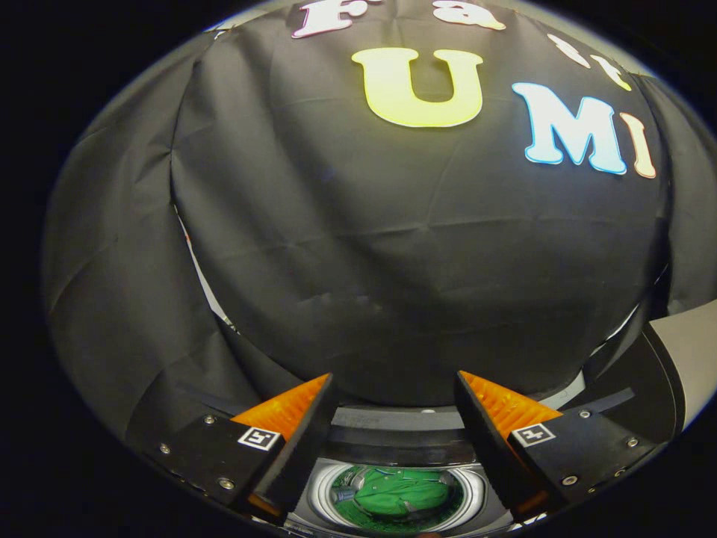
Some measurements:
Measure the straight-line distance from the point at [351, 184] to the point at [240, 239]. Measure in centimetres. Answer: approx 29.7 cm
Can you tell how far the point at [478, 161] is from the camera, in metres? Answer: Around 0.483 m.
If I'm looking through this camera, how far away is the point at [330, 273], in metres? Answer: The depth is 0.613 m.
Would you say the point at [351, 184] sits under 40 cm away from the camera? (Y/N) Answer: N
